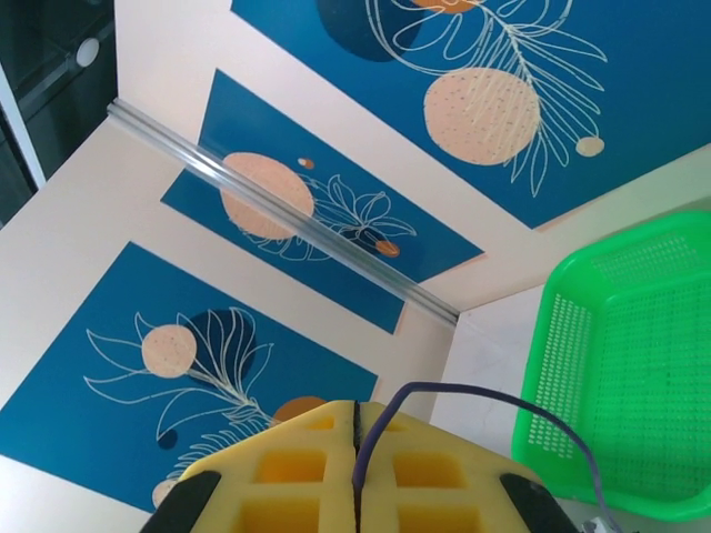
Query: Which is closer: the spot at pixel column 286, row 267, the spot at pixel column 94, row 504? Reply in plain English.
Result: Should be the spot at pixel column 94, row 504.
Query: Find the depth of the spot at pixel column 293, row 446. Report lengths in cm. Reply in plain English.
Result: The depth is 7.2 cm.
Query: Could you work out the distance between the spot at pixel column 94, row 504 and the spot at pixel column 81, row 97? Report lengths in cm. Reply in plain English.
Result: Close to 375.8 cm.
Query: Tell which is farther away: the spot at pixel column 48, row 32 or the spot at pixel column 276, row 271. Reply in plain English.
Result: It would be the spot at pixel column 48, row 32.
Query: Of the two, the spot at pixel column 81, row 97 and the spot at pixel column 64, row 280, which one is farther back? Reply in plain English.
Result: I'd go with the spot at pixel column 81, row 97.
Query: Could you work out the distance between the spot at pixel column 276, row 271 and the spot at pixel column 48, row 32? Report lengths in cm. Reply in plain English.
Result: Straight line: 308.2 cm.
Query: Estimate the true distance between the spot at pixel column 64, row 280 and the spot at pixel column 286, row 267. Report lengths in cm. Reply in plain English.
Result: The distance is about 43.3 cm.
